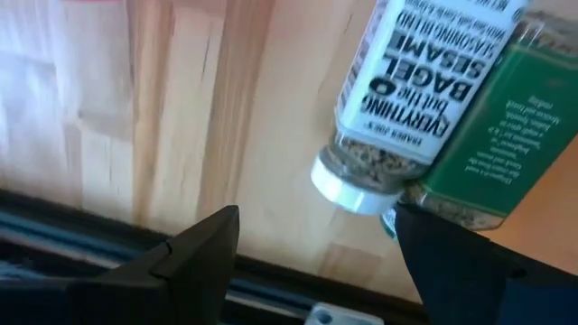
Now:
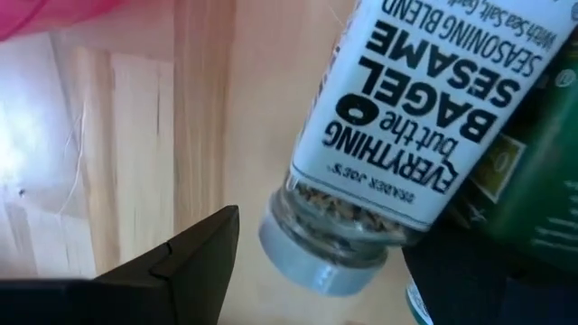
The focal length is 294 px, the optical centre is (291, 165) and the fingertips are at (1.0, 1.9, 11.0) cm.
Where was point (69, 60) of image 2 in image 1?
[138, 6]
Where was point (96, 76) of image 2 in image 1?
[159, 19]
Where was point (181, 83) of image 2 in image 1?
[228, 34]
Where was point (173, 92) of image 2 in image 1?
[221, 41]
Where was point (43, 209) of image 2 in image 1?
[96, 132]
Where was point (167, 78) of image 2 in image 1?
[217, 28]
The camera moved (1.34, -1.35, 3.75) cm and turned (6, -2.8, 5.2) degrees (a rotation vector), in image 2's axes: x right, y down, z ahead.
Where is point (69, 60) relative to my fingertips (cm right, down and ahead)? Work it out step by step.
Match in image 1: (138, 6)
Lens distortion: small
Without the rotation = (138, 6) rotated by (-6, 2.8, -5.2) degrees = (151, 60)
Shift in x = 151 - 69 = 82 px
Pixels from centre = 151 - 291 = -140 px
Depth = (focal length * move right - pixels from centre * move ahead) / shift = (294 * 1.34 - (-140) * 3.75) / 82 = (393.96 - (-525)) / 82 = 918.96 / 82 = 11.2 cm
Right of the camera = (x - centre x) * depth / focal length = (69 - 291) * 11.2 / 294 = -8.5 cm
Down from the camera = (y - centre y) * depth / focal length = (60 - 165) * 11.2 / 294 = -4.0 cm
From the fingertips = (right, down, depth) - fingertips = (-8.5, -4.0, 11.2) - (1.0, 1.9, 11.0) = (-9.5, -5.9, 0.2) cm
Between the fingers? no
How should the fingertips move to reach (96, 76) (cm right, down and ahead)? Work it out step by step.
Match in image 1: (159, 19)
Lens distortion: small
Without the rotation = (159, 19) rotated by (-6, 2.8, -5.2) degrees = (171, 69)
Shift in x = 171 - 96 = 75 px
Pixels from centre = 171 - 291 = -120 px
Depth = (focal length * move right - pixels from centre * move ahead) / shift = (294 * 1.34 - (-120) * 3.75) / 75 = (393.96 - (-450)) / 75 = 843.96 / 75 = 11.3 cm
Right of the camera = (x - centre x) * depth / focal length = (96 - 291) * 11.3 / 294 = -7.5 cm
Down from the camera = (y - centre y) * depth / focal length = (76 - 165) * 11.3 / 294 = -3.4 cm
From the fingertips = (right, down, depth) - fingertips = (-7.5, -3.4, 11.3) - (1.0, 1.9, 11.0) = (-8.5, -5.3, 0.3) cm
Between the fingers? no
